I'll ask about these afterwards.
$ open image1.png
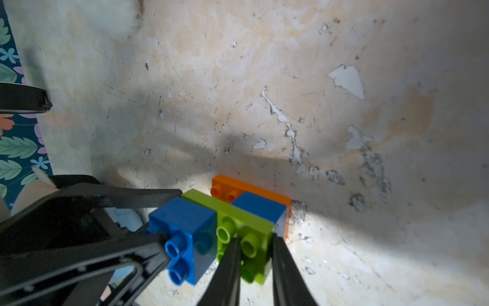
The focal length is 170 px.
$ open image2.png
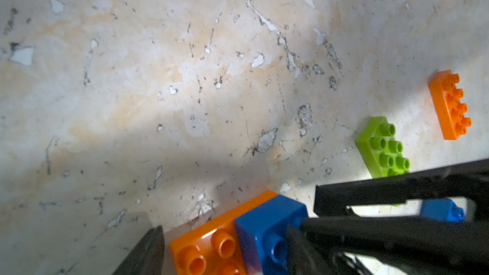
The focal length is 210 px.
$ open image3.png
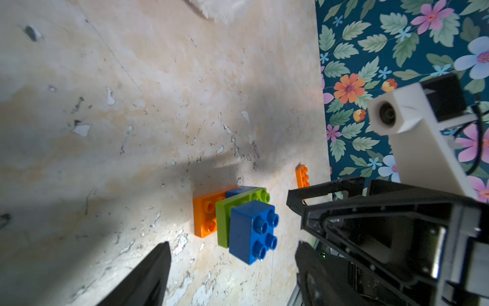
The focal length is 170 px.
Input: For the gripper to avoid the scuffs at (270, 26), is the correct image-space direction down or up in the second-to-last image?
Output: down
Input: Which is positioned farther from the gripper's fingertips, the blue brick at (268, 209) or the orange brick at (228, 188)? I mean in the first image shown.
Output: the orange brick
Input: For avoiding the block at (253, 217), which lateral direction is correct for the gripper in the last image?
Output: left
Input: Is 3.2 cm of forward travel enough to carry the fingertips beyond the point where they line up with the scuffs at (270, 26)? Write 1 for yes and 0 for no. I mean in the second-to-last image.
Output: 0
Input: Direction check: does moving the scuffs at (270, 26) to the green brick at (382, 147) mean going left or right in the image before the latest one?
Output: right
